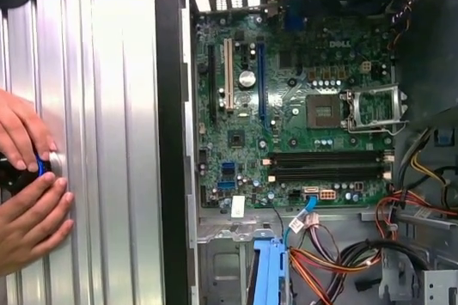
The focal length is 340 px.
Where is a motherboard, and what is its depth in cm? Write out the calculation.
Location: (297, 107)
Endpoints: (296, 17), (300, 204)
Size in pixels = sqrt((300 - 296)**2 + (204 - 17)**2) = 187 px
Real size ~ 23.2 cm
Distance = focal length * real size / size in pixels = 340 * 23.2 / 187 = 42.2 cm
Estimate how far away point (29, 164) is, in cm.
40.1
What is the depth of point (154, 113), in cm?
44.7
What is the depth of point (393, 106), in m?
0.41
